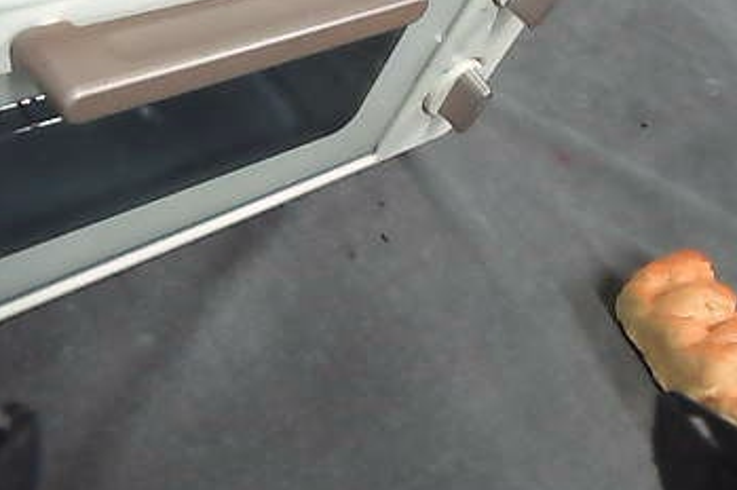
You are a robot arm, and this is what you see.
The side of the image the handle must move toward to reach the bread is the right.
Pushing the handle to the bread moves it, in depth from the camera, farther
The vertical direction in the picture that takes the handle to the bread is down.
